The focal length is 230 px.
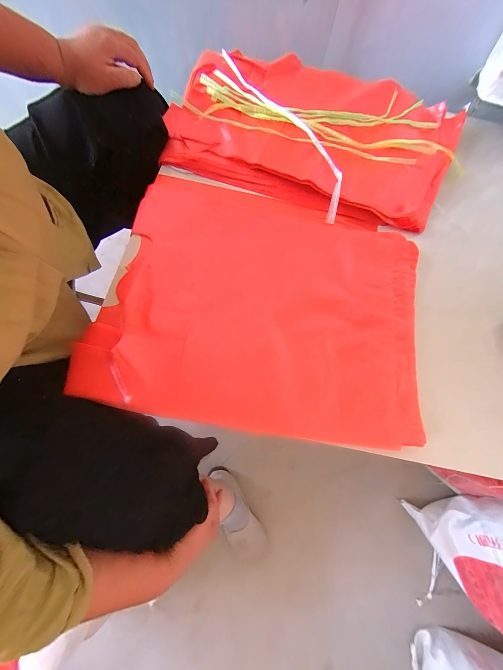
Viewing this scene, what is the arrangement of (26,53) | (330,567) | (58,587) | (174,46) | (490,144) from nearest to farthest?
1. (58,587)
2. (26,53)
3. (490,144)
4. (330,567)
5. (174,46)

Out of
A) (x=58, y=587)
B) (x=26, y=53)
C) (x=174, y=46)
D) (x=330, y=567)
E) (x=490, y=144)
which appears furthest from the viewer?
(x=174, y=46)

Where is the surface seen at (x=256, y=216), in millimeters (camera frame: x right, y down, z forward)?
(10, -225, 430)

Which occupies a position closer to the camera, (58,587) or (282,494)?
(58,587)

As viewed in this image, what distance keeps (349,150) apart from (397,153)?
0.085 meters

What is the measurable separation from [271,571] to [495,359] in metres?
0.761

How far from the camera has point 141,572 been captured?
318 millimetres

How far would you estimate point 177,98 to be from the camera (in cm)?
45.9

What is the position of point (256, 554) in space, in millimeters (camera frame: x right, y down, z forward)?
(13, 602, 624)

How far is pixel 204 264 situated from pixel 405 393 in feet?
1.219

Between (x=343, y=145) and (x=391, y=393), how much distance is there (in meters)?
0.464

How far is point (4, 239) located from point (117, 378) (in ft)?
0.630

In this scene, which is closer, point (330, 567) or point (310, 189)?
point (310, 189)

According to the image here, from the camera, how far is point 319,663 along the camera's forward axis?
56.6 cm

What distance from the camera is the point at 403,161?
1.360ft

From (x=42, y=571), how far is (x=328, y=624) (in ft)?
2.461

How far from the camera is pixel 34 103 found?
15.52 inches

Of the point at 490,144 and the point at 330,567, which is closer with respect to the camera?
the point at 490,144

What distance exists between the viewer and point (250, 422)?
316mm

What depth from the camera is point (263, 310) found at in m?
0.370

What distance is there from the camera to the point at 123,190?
517 mm

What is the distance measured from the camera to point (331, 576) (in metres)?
0.633

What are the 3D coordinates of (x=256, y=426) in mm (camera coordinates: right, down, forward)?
(7, 127, 314)
